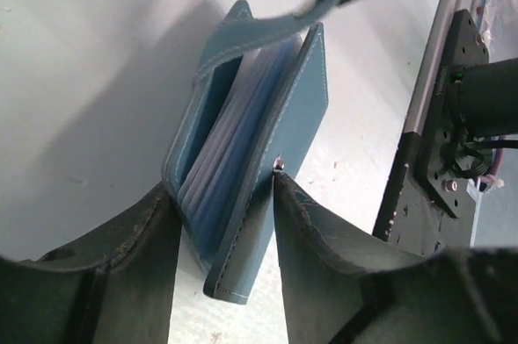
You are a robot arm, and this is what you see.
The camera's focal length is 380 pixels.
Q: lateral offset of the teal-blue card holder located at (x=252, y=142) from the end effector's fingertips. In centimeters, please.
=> right 0.9
